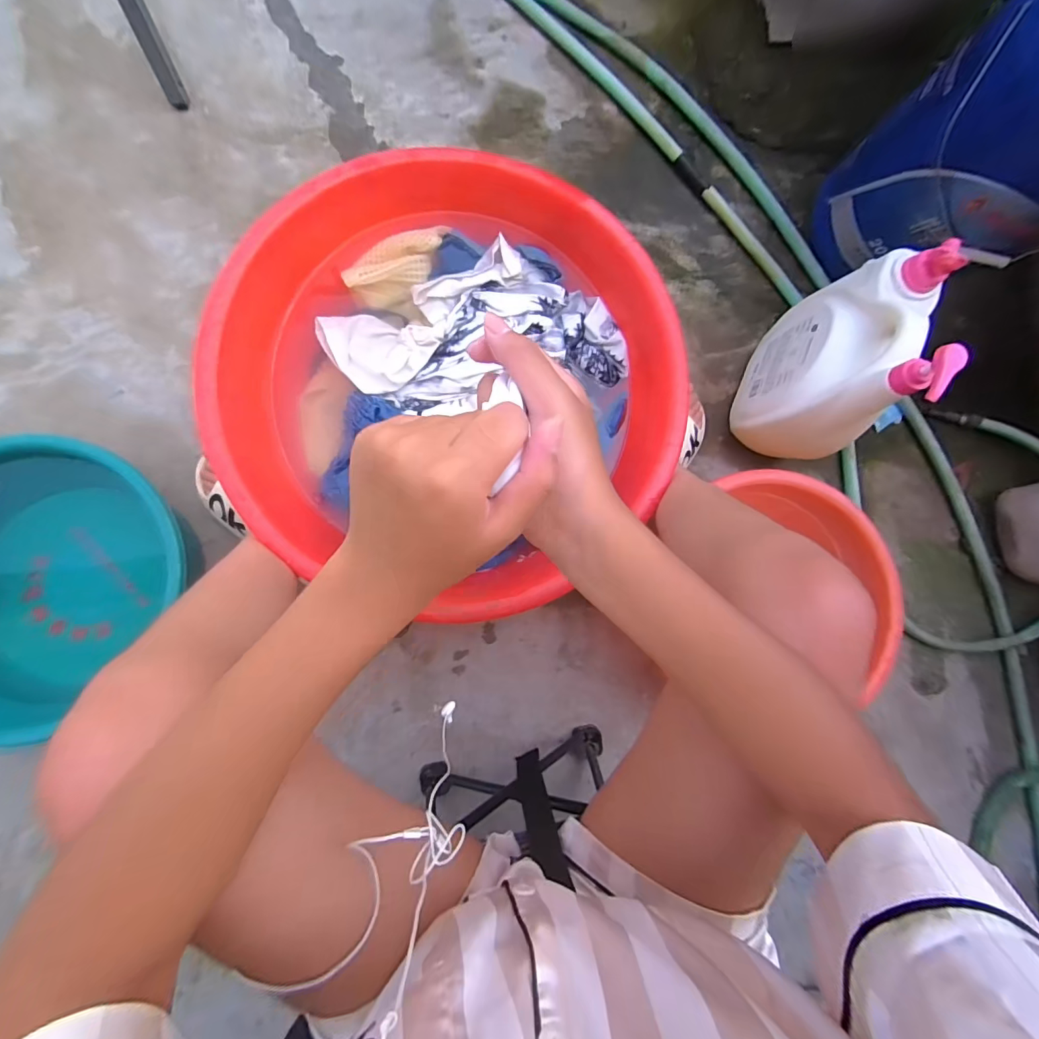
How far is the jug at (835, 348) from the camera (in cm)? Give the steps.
Opposite edges: (741, 377), (967, 261)
Real size ≈ 34.9 cm
Apparent size = sqrt((967 - 741)^2 + (377 - 261)^2) = 254 px
Focal length ≈ 440 px
Distance from the camera = focal length * real size / apparent size = 440 * 34.9 / 254 = 60.5 cm
